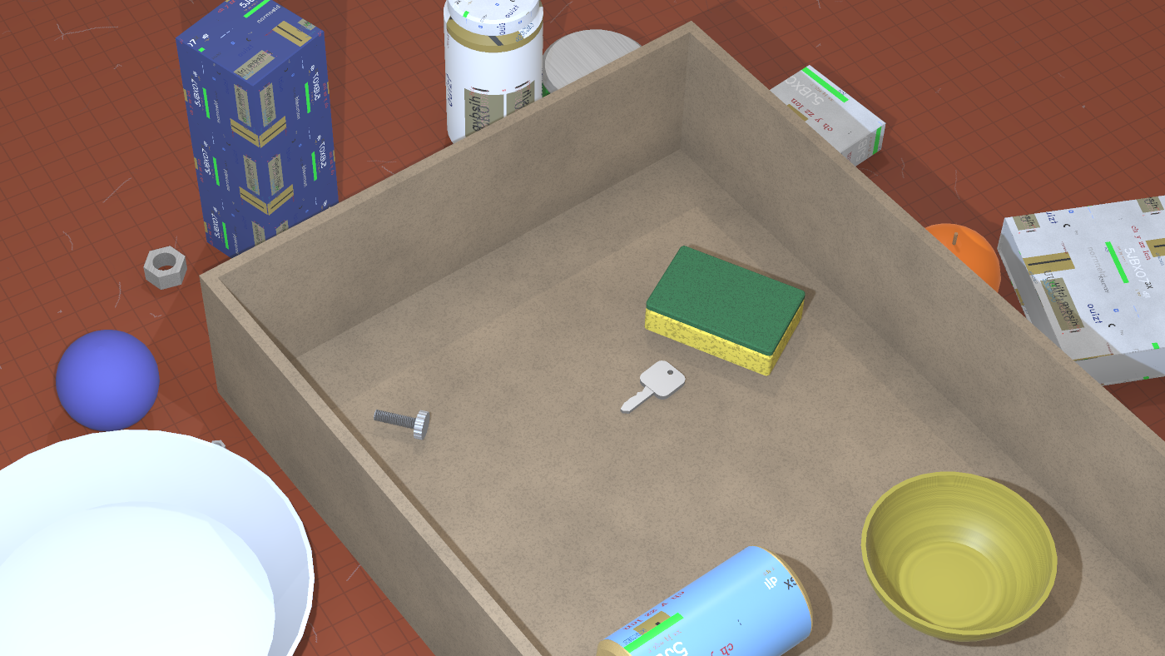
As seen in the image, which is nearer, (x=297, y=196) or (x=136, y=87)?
(x=297, y=196)

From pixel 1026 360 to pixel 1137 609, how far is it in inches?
6.74

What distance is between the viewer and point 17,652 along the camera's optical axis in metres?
1.415

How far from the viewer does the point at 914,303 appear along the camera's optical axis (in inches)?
60.42

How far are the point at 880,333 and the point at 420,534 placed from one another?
0.407 metres

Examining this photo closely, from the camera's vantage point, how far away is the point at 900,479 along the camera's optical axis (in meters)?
1.515

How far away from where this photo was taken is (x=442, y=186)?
154.5cm

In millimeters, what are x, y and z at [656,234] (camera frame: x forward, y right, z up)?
(1646, 53, 67)

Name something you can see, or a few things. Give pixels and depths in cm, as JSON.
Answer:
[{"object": "ball", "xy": [107, 380], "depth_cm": 148.0}, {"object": "bowl", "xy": [958, 556], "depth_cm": 147.2}]

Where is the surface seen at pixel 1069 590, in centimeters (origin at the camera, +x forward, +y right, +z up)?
(146.2, 30.9, -16.6)

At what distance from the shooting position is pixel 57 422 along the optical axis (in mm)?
1532

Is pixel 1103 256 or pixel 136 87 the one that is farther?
pixel 136 87

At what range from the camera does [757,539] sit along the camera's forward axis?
148.2 centimetres

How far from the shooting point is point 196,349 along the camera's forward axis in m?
1.574

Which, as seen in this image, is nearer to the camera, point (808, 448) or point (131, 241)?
point (808, 448)

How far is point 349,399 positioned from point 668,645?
314mm

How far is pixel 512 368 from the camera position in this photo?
1.566 metres

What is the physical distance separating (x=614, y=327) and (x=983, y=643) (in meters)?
0.338
